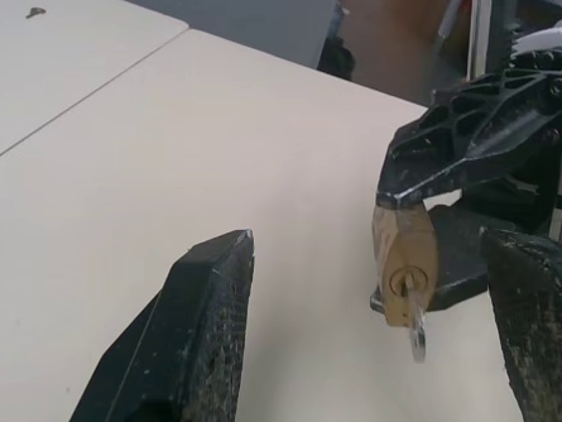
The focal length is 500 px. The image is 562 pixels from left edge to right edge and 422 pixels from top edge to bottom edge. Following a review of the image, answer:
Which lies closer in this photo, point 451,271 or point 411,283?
point 411,283

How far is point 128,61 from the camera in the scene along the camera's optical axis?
0.421 m

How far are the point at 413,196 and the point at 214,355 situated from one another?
4.8 centimetres

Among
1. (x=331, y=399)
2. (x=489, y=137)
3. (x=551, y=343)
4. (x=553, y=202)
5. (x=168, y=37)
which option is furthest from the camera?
(x=168, y=37)

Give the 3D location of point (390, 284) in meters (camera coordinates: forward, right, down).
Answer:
(0.095, 0.021, 0.014)

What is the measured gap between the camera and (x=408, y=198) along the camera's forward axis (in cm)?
9.4

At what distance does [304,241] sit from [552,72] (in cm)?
19.0

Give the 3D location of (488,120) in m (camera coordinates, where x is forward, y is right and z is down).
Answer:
(0.109, 0.047, -0.020)

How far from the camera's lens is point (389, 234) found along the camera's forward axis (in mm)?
94

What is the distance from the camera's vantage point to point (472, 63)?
14.4 cm

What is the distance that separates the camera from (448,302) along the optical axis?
11.2 cm

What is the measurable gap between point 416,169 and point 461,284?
3.2cm

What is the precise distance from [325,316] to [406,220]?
0.174 m

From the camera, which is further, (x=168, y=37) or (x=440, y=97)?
(x=168, y=37)

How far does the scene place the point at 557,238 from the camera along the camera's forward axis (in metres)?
0.144

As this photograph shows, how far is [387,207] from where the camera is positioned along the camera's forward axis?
9.6 cm

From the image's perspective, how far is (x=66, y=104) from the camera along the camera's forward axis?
0.348 m

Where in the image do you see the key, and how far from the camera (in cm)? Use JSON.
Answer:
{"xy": [417, 321], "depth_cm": 9.3}
